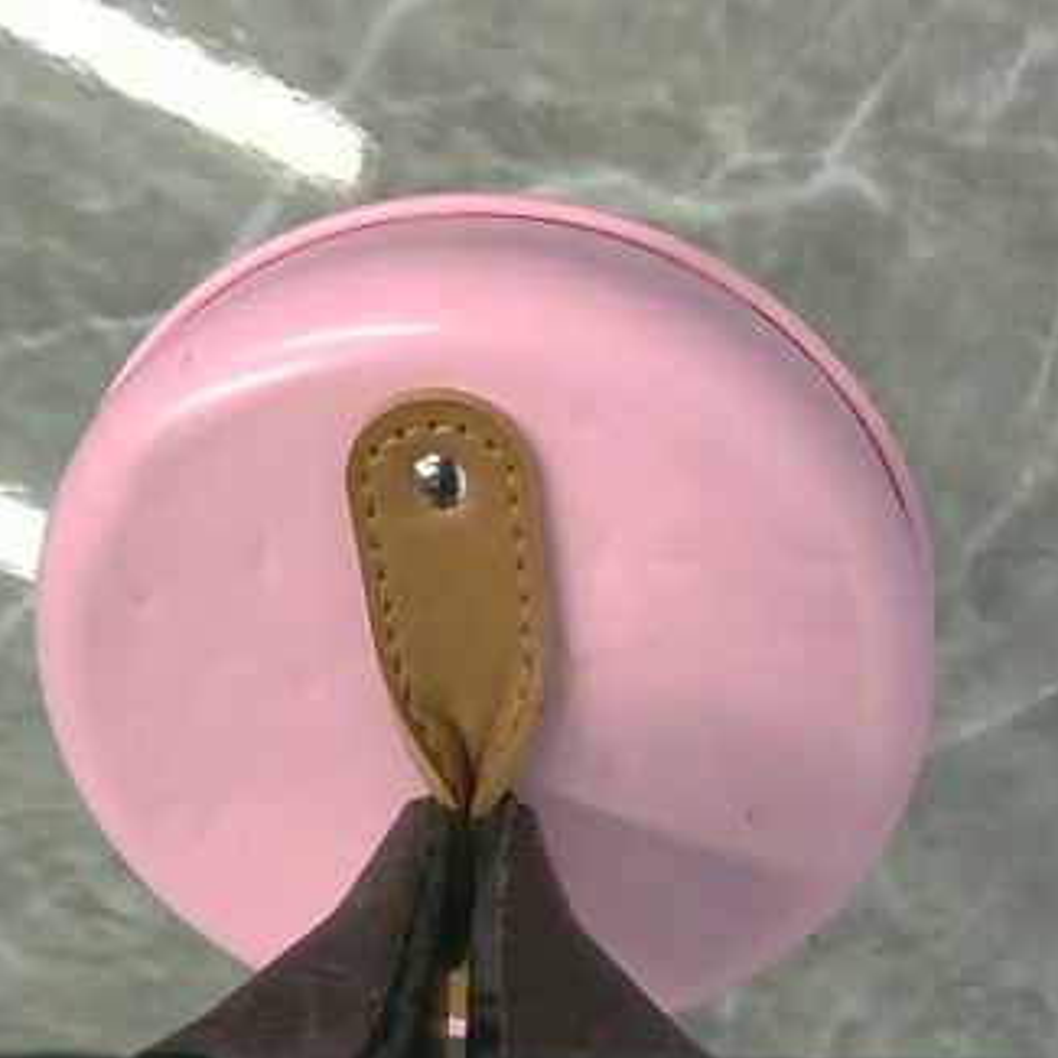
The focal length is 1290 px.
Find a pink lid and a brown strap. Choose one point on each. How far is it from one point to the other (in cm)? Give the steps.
Pink lid: pixel (721, 773), depth: about 14.5 cm
Brown strap: pixel (437, 470), depth: about 12.6 cm
Gap in the image plane: about 4.4 cm
Depth gap = 14.5 - 12.6 = 1.9 cm
Straight-line distance = sqrt(gap in the image plane^2 + depth gap^2) = sqrt(4.4^2 + 1.9^2) = 4.8 cm
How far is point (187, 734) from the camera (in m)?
0.147
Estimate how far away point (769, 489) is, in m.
0.128
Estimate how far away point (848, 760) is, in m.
0.143
